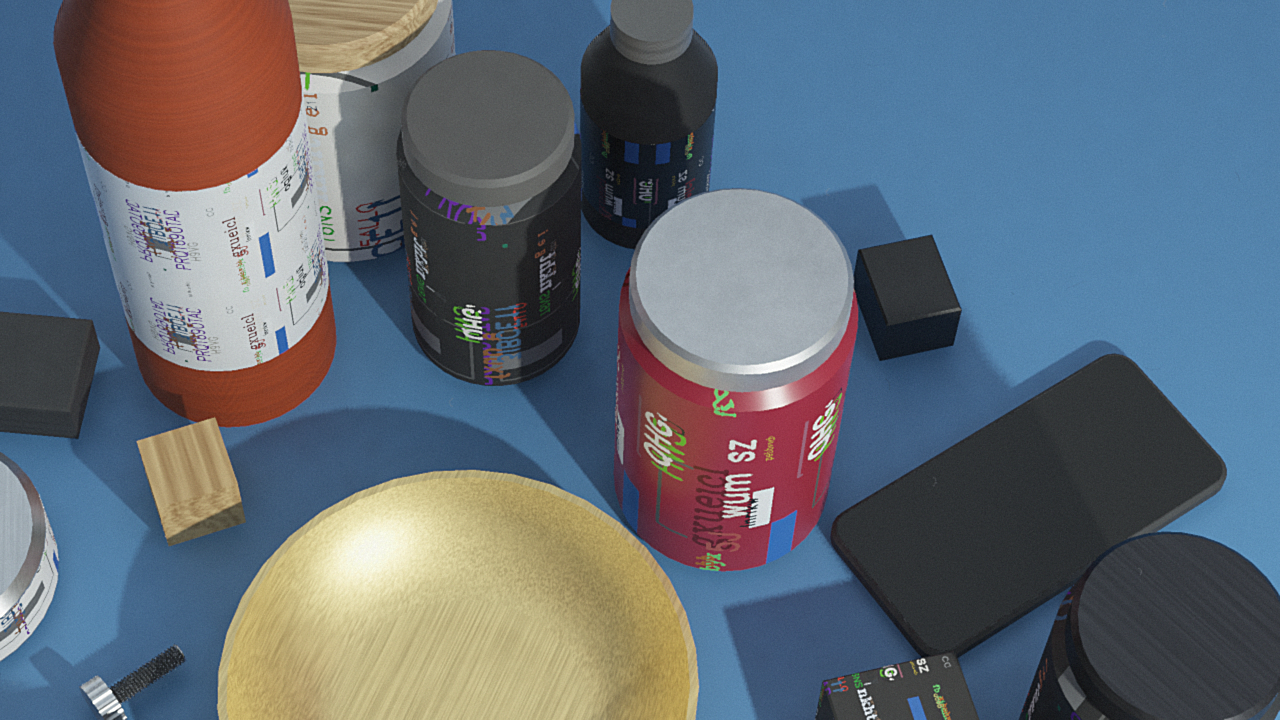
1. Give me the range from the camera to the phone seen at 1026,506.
0.936 meters
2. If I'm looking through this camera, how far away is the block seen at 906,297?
0.962 meters
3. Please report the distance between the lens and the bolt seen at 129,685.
0.885 meters
